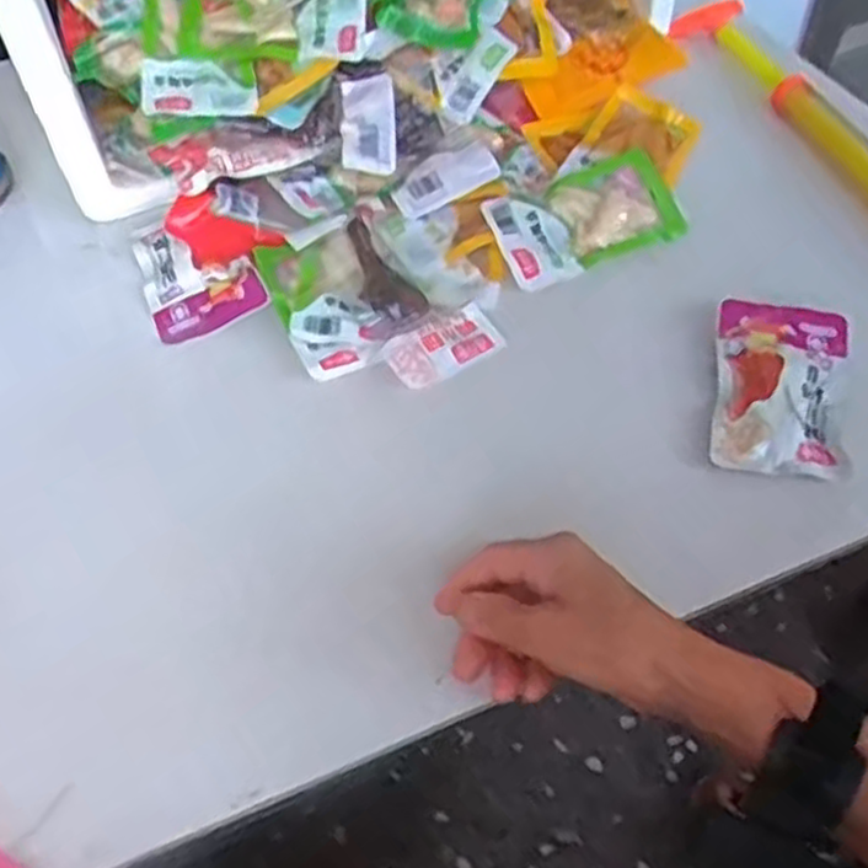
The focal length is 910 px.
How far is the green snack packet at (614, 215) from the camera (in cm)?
67.4
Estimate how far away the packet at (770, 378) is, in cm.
56.9
